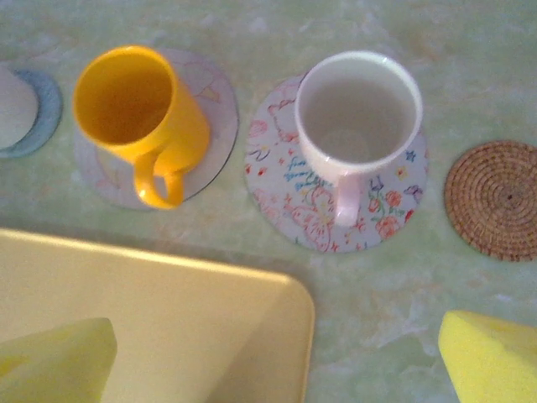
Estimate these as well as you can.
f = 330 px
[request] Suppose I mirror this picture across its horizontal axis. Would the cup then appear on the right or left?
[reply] right
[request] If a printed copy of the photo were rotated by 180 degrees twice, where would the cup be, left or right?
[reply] right
